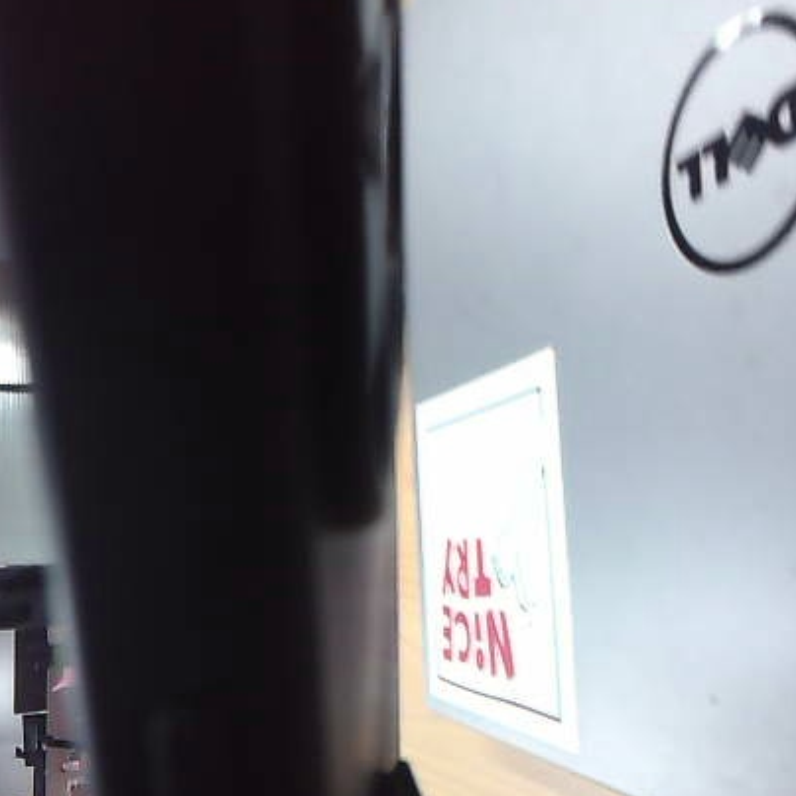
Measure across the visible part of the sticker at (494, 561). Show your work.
Physical span ≈ 9.3 cm
Endpoints: (484, 374), (504, 727)
Span in pixels = √((504 − 484)² + (727 − 374)²) = 354 px
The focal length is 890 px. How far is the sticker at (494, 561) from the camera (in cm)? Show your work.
Distance = focal length × physical span / span in pixels = 890 × 9.3 / 354 = 23.4 cm
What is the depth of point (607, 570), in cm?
18.6
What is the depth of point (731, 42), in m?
0.149
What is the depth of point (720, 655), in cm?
15.4
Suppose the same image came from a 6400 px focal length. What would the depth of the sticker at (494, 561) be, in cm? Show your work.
Distance = focal length × physical span / span in pixels = 6400 × 9.3 / 354 = 168.1 cm
